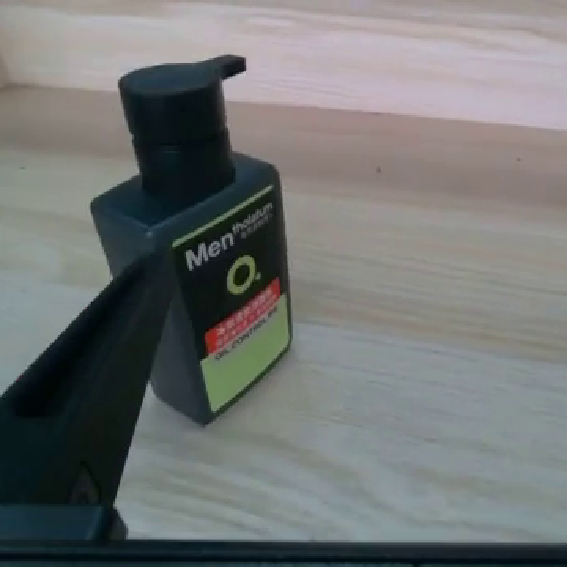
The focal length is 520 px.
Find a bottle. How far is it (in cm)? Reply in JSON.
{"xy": [197, 207], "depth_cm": 17.2}
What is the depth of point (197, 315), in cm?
18.9
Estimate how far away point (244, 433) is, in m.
0.229
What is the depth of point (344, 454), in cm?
22.1
